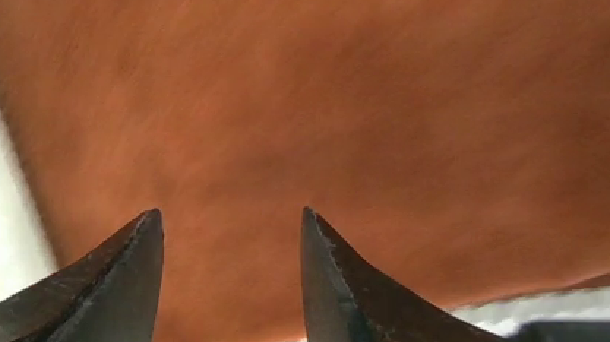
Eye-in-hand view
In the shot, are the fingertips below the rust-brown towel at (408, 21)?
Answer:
Yes.
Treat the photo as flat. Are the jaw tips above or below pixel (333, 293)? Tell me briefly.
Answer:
In the photo, the jaw tips are above pixel (333, 293).
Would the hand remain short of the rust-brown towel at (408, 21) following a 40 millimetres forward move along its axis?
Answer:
Yes.
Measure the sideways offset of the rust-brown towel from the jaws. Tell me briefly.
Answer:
Around 52 millimetres right.
